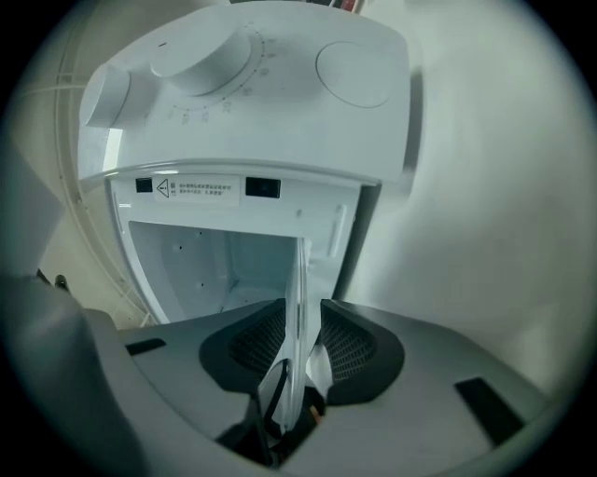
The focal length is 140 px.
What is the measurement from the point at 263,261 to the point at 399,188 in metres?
0.36

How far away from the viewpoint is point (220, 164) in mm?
60

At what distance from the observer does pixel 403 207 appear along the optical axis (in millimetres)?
75

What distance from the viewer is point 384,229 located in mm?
92

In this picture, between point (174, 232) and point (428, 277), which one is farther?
point (174, 232)

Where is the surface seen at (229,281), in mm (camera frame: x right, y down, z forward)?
(-204, 134, 365)

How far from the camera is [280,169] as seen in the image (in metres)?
0.07

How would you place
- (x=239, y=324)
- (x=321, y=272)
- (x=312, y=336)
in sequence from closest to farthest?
1. (x=239, y=324)
2. (x=321, y=272)
3. (x=312, y=336)

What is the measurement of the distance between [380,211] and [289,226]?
0.07 metres

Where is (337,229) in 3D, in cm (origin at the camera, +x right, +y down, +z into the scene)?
(2.5, -0.4, 9.7)

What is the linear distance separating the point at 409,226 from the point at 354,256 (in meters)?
0.07

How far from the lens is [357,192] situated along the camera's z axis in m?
0.09

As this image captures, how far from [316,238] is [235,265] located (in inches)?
13.79

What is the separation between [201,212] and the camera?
0.08 metres

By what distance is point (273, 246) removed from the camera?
1.197 feet

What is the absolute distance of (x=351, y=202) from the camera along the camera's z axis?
9.0 cm

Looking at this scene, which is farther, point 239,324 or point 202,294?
point 202,294

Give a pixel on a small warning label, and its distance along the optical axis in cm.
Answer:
[197, 189], 7.7 cm
